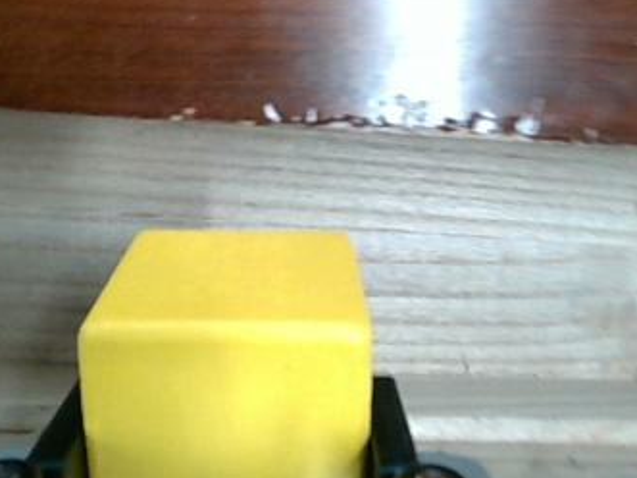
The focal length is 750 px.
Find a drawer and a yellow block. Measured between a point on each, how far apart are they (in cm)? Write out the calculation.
Drawer: at (316, 185), depth ≈ 27.5 cm
Yellow block: at (224, 396), depth ≈ 12.3 cm
Offset in the image plane ≈ 3.3 cm
Depth offset = 27.5 - 12.3 = 15.2 cm
Distance = sqrt(offset in the image plane^2 + depth offset^2) = sqrt(3.3^2 + 15.2^2) = 15.6 cm
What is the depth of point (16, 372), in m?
0.259
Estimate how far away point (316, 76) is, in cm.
18.8
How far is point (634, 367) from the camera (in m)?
0.293
